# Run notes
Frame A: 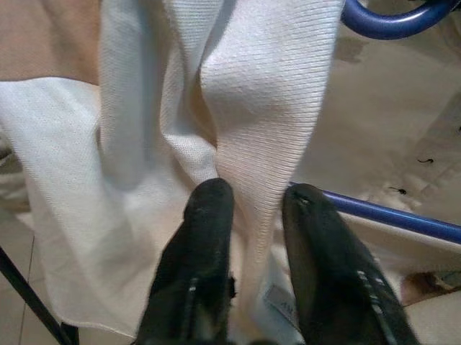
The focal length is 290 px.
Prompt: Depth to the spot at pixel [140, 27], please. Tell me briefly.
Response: I'd say 9.3 centimetres.

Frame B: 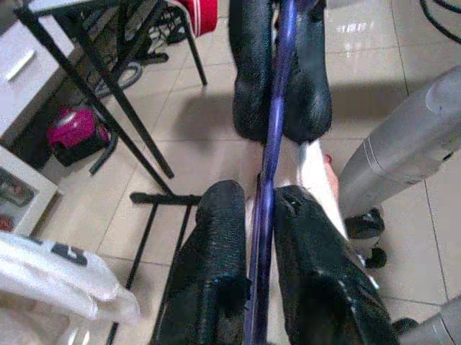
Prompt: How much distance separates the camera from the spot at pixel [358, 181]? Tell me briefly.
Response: The camera is 47.0 centimetres from the spot at pixel [358, 181].

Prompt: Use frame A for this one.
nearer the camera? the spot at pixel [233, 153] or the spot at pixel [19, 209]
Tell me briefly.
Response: The nearer one is the spot at pixel [233, 153].

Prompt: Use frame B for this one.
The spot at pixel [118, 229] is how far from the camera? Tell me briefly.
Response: It's about 110.7 centimetres away.

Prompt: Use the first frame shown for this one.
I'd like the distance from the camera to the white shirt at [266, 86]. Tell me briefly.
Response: Depth: 8.3 centimetres.

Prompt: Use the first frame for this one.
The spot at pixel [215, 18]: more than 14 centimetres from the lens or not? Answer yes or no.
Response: no

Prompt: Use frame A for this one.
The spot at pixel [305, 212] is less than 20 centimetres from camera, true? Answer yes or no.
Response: yes

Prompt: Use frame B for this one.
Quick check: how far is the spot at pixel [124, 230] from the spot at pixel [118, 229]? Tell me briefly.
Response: 3.2 centimetres

